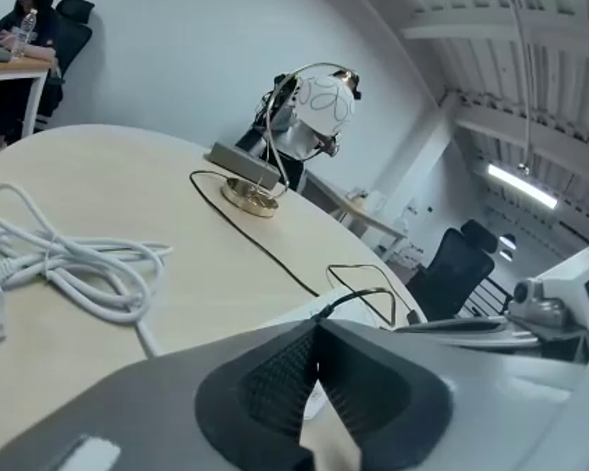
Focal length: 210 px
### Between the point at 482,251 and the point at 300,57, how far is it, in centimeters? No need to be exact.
Roughly 209 cm in a straight line.

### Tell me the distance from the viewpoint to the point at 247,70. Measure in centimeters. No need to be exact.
Estimated at 131 cm.

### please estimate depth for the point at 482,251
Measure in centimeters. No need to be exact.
118 cm from the camera.

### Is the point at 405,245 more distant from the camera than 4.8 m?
no

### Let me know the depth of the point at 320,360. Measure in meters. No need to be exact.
That's 0.10 m.

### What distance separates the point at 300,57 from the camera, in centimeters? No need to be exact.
Maybe 138 cm.

